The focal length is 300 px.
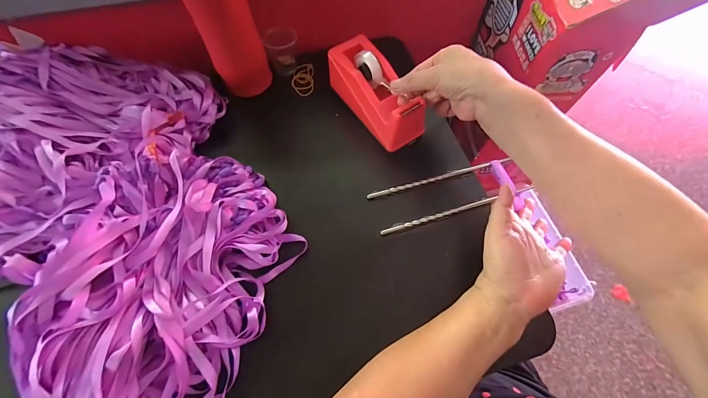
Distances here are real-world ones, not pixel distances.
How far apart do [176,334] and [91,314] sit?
0.259 feet

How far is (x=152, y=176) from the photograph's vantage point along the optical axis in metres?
0.353

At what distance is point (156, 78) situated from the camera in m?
0.430

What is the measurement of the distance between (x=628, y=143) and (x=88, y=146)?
6.892 feet

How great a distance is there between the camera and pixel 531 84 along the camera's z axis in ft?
1.433

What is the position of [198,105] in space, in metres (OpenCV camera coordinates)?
(-0.206, -0.124, 0.403)

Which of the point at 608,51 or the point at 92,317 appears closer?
the point at 92,317

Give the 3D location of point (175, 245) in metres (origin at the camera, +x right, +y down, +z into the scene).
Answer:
(-0.196, 0.051, 0.335)

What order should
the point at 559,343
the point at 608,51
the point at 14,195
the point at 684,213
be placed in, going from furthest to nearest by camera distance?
the point at 559,343 → the point at 608,51 → the point at 14,195 → the point at 684,213

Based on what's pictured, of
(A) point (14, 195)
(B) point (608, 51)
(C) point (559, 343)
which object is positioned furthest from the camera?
(C) point (559, 343)

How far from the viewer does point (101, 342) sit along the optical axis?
0.272m

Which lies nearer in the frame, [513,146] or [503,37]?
[513,146]

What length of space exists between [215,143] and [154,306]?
1.029ft

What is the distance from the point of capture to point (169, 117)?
394 millimetres

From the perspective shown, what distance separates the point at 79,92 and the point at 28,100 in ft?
0.164

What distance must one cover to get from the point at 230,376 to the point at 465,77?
0.367 meters

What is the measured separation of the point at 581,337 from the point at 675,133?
1128 mm

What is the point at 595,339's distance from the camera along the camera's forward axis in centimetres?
100.9

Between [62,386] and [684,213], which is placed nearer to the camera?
[684,213]

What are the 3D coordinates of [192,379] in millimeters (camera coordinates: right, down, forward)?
(-157, 175, 295)

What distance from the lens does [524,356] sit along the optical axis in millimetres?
323

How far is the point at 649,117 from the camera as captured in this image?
1467 mm

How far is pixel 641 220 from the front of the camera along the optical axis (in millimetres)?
244
